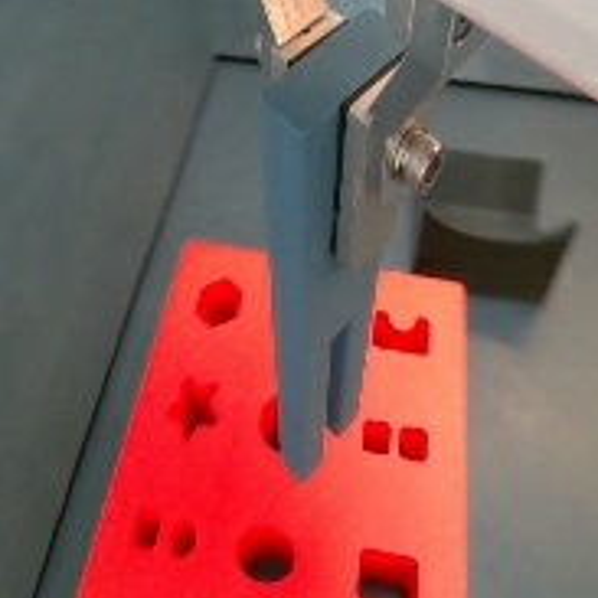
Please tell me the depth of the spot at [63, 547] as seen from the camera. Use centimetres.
36.7
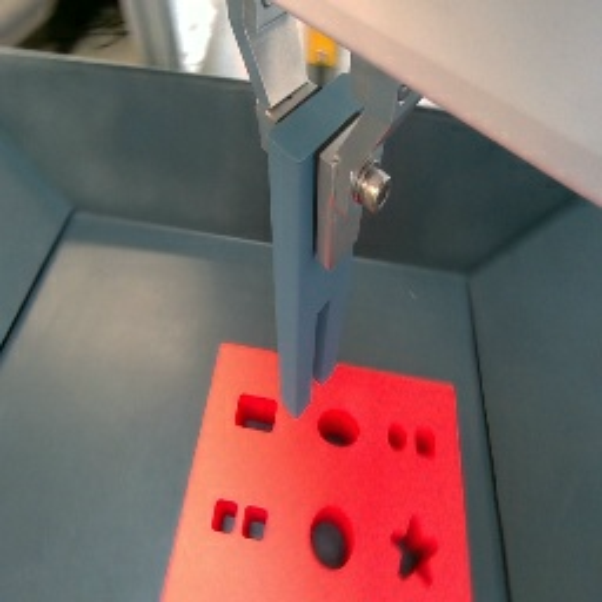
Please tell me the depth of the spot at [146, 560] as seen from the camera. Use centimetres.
32.4
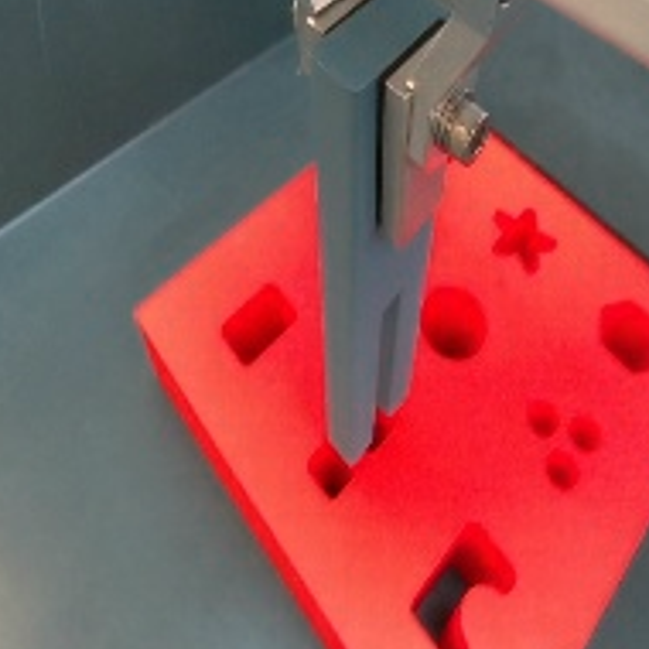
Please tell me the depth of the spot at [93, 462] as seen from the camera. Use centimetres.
30.0
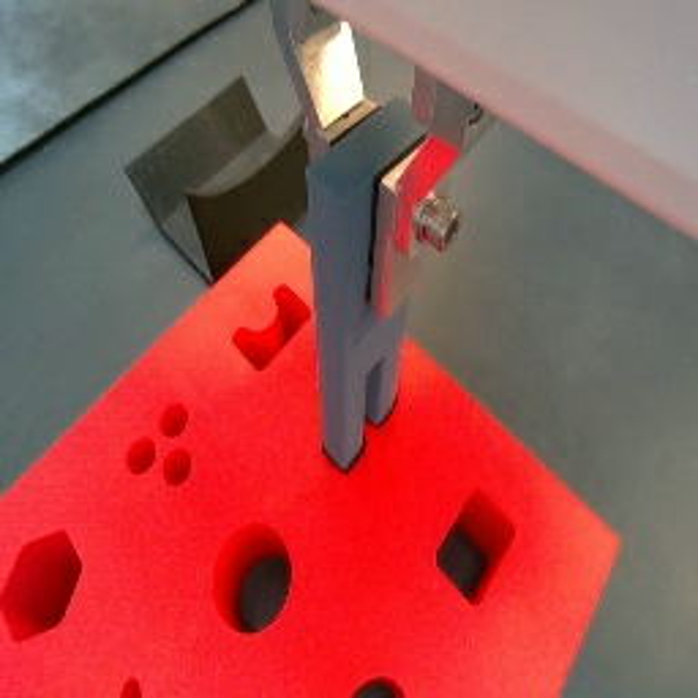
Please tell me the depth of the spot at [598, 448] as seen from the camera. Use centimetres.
26.6
